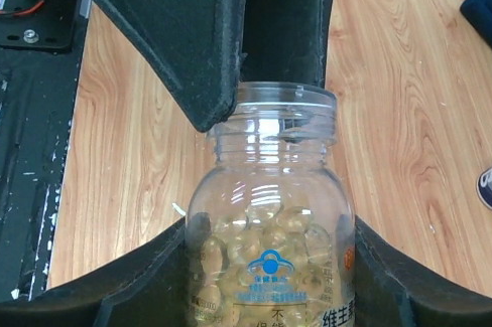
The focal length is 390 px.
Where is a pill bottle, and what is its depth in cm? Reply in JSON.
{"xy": [269, 238], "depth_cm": 9.7}
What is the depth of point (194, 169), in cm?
37.9
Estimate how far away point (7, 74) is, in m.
0.382
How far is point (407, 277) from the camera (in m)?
0.085
